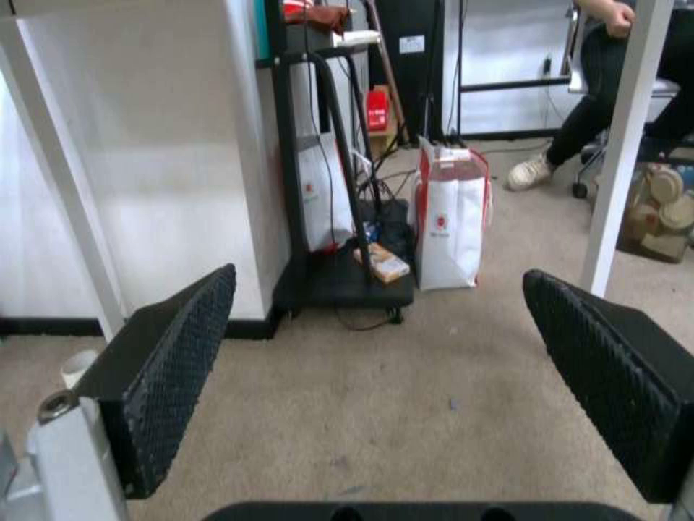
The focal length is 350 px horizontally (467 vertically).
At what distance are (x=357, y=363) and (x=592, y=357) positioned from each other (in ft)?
2.74

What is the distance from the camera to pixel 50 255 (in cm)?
102.4

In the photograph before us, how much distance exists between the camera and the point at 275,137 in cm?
105.9

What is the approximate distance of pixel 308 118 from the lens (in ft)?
3.85

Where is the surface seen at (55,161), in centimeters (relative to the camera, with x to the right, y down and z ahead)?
(-68.7, -17.8, 81.2)

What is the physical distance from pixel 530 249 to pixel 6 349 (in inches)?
70.22

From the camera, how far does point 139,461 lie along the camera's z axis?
0.07 meters

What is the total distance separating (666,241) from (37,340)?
6.842 feet

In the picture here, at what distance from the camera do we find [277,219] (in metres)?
1.09

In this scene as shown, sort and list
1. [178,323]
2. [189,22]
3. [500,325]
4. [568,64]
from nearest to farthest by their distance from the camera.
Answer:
[178,323] < [189,22] < [500,325] < [568,64]

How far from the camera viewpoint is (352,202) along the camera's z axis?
38.44 inches

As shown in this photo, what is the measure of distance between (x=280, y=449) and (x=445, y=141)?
229.7 centimetres

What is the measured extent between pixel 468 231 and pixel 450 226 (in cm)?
5.9

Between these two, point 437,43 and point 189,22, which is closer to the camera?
point 189,22

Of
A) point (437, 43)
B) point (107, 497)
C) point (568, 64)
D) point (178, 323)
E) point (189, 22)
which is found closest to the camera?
point (107, 497)

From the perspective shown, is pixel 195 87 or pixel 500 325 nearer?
pixel 195 87

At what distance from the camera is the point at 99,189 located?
0.93 m

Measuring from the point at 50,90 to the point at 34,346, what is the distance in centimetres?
61.9

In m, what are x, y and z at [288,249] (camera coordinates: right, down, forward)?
(-0.201, -0.032, 1.182)

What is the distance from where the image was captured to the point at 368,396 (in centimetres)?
82.2

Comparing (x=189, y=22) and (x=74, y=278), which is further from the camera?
(x=74, y=278)

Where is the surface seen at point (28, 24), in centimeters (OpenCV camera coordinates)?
(-73.8, -41.2, 80.2)

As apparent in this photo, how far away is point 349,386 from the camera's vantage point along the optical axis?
851 millimetres
